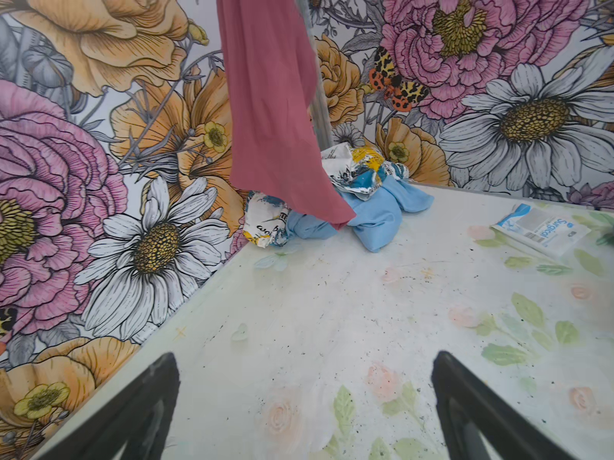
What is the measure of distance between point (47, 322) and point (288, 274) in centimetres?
41.2

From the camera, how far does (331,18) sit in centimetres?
62.3

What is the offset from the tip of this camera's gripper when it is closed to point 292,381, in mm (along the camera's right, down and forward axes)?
(-21, 168, 306)

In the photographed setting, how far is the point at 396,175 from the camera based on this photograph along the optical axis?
0.671 metres

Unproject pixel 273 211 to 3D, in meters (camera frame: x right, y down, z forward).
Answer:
(-0.083, -0.045, 0.639)

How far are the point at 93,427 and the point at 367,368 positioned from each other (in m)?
0.381

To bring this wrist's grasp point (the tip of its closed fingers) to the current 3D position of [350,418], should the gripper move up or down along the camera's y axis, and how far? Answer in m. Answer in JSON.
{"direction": "down", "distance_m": 0.184}

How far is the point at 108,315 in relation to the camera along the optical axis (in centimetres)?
49.5

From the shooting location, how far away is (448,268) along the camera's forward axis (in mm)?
469

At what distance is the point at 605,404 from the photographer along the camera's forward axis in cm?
29.5

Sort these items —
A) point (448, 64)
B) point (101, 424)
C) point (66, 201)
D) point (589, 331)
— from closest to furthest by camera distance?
point (101, 424) → point (589, 331) → point (66, 201) → point (448, 64)

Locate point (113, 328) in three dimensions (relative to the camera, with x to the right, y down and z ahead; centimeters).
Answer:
(-37.5, 17.9, 50.8)

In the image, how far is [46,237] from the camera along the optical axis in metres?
0.404

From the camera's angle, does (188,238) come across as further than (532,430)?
Yes

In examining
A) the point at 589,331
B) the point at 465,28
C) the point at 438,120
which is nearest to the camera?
the point at 589,331

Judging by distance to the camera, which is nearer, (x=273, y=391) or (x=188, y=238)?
(x=273, y=391)

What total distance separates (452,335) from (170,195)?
1.831 feet

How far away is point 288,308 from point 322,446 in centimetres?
20.7

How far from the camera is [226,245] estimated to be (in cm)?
66.2

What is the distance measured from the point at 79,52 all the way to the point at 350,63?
55.7 cm

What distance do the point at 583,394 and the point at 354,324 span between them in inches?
10.96

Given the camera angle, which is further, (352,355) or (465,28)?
(465,28)

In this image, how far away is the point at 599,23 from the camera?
391mm

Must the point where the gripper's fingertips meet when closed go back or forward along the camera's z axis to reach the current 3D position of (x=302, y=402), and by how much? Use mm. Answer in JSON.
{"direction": "forward", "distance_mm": 281}

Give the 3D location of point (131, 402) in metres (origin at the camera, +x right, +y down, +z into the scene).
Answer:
(-0.046, 0.043, 0.070)

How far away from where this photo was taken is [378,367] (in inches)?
15.11

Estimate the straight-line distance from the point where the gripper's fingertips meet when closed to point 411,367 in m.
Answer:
0.342
